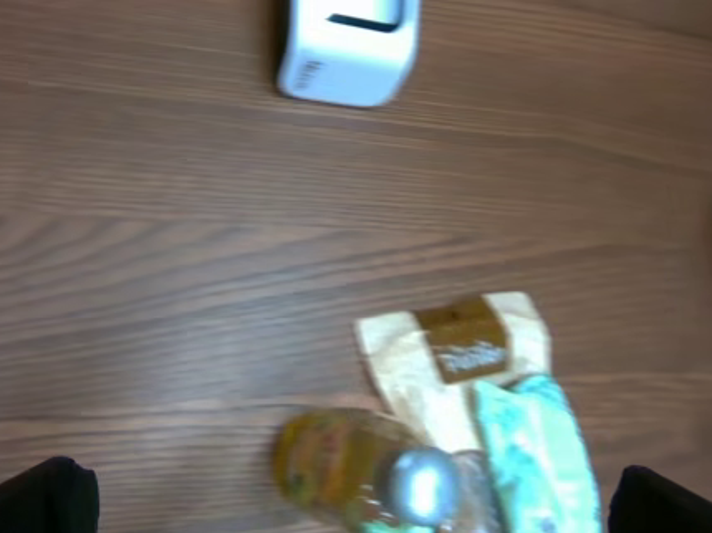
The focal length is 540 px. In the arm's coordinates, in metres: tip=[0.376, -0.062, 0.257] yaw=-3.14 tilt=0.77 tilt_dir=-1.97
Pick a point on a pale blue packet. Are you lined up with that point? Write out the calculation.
Pale blue packet: pixel (529, 427)
Spot straight below the gripper: (194, 442)
Gap right in the image ≈ 0.217 m
Gap up in the image ≈ 0.013 m
Image right, in the arm's axes = (cos(yaw), sin(yaw)) = (cos(-3.14), sin(-3.14)) = (-1.000, -0.002)
Image up, in the arm's axes = (-sin(yaw), cos(yaw)) = (0.002, -1.000)
Move = gap right * image right + gap up * image up = 0.217 * (-1.000, -0.002) + 0.013 * (0.002, -1.000) = (-0.217, -0.013) m
Goal = tip + move = (0.376, -0.062) + (-0.217, -0.013) = (0.159, -0.075) m
Distance to move = sqrt((-0.217)^2 + (-0.013)^2) = 0.217 m
Lined up (within 0.02 m)? 0.217 >= 0.02, so no
